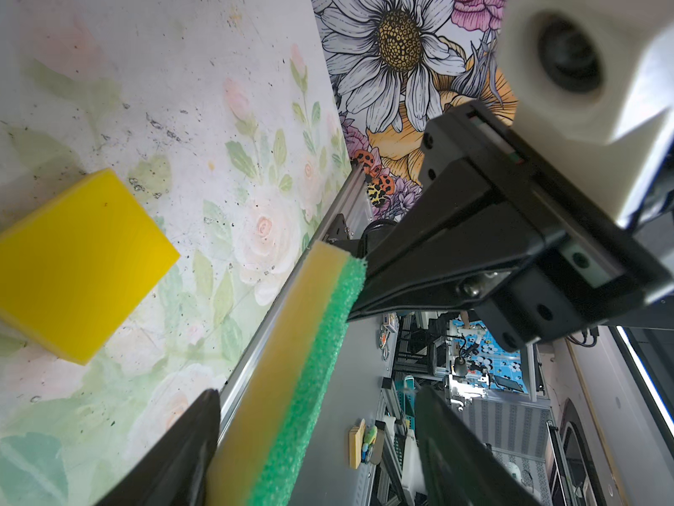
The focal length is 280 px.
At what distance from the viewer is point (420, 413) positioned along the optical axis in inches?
3.79

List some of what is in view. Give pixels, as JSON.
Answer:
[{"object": "bright light strip", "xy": [654, 394]}, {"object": "dim workshop", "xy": [472, 350]}]

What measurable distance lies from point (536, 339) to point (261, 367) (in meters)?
0.12

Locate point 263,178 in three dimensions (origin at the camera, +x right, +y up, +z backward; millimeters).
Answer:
(-92, 86, -346)

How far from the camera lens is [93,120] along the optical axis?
179 mm

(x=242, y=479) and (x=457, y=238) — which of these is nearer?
(x=242, y=479)

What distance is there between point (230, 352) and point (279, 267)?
120 mm

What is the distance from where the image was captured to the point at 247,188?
31.9 centimetres

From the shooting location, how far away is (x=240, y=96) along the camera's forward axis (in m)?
0.31

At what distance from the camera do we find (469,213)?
0.379 feet

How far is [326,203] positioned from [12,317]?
0.42 meters

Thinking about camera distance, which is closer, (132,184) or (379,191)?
(132,184)

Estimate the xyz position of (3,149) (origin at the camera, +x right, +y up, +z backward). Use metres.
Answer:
(-0.180, 0.052, -0.141)

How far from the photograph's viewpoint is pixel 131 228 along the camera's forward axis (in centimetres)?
17.6

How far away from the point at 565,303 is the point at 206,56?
334 mm

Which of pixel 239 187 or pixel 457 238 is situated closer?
pixel 457 238

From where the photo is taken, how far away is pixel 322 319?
0.09 meters

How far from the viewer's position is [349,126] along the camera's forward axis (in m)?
0.68
